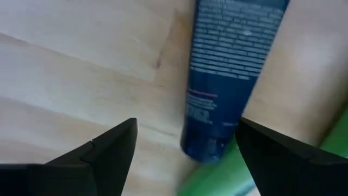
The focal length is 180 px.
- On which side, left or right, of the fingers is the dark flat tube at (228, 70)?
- With respect to the fingers, the dark flat tube at (228, 70) is located on the right.
